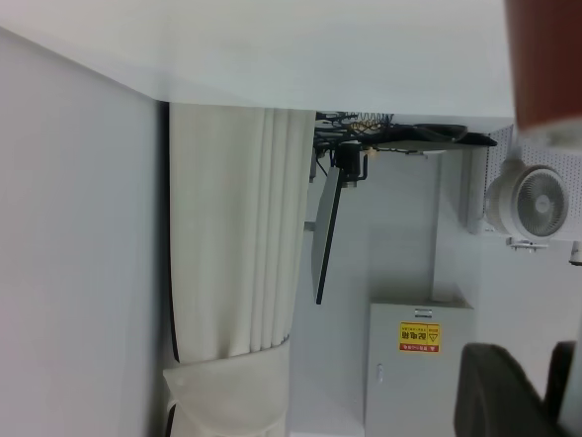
[request] Please identify which of the grey cabinet at 417,371 and the fan at 527,206 is nearest the camera.
[reply] the fan
[request] Please identify which of the white curtain at 237,277 and the yellow label at 420,336 is nearest the camera.
[reply] the white curtain
[request] Please identify which of the point at 523,178 and the point at 346,255 is nearest the camera.
[reply] the point at 523,178
[request] Please identify which of the point at 324,33 and the point at 580,181 is nearest the camera.
[reply] the point at 324,33
